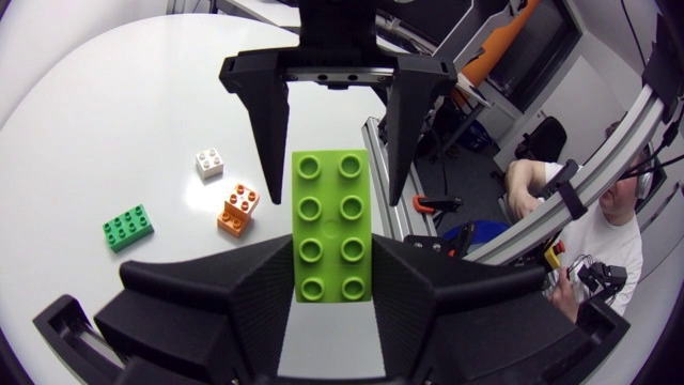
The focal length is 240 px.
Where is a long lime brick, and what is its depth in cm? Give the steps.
Location: (331, 227)
Endpoints: (291, 227), (369, 225)
Span in the image = √((369 − 291)² + (227 − 225)²) = 78 px
True span ≈ 3.1 cm
Depth = focal length × true span ÷ span in the image = 240 × 3.1 ÷ 78 = 9.5 cm
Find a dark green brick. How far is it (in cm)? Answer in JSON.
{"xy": [127, 227], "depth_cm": 19.7}
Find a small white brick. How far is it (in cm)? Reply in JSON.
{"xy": [210, 162], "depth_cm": 30.0}
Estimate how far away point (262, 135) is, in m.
0.13
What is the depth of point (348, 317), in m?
0.26
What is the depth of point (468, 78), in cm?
178.7
